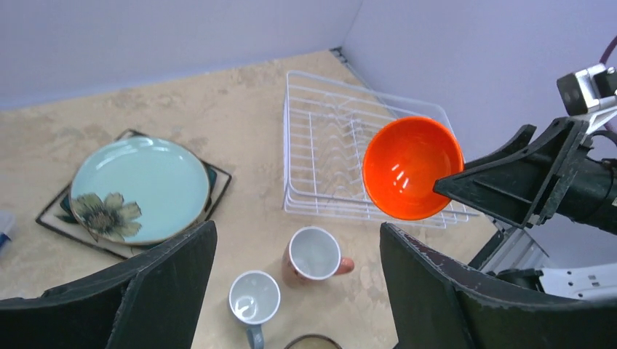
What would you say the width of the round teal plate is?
194 millimeters.

